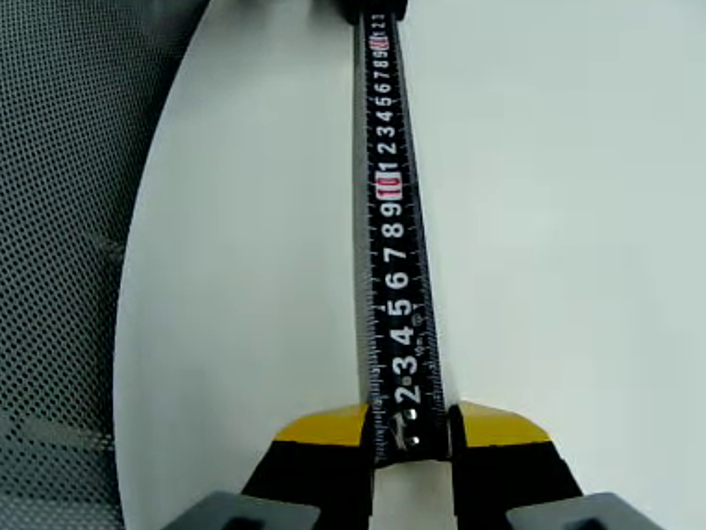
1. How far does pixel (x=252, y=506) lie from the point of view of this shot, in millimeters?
Its depth is about 64 mm.
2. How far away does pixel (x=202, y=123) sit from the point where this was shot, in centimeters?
Somewhere near 20.3 cm.
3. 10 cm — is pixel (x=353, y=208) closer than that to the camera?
No
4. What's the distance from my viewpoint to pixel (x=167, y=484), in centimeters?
13.2 cm or so.
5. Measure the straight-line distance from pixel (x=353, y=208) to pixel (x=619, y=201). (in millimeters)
It's about 126 mm.
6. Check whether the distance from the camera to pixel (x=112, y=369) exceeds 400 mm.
No
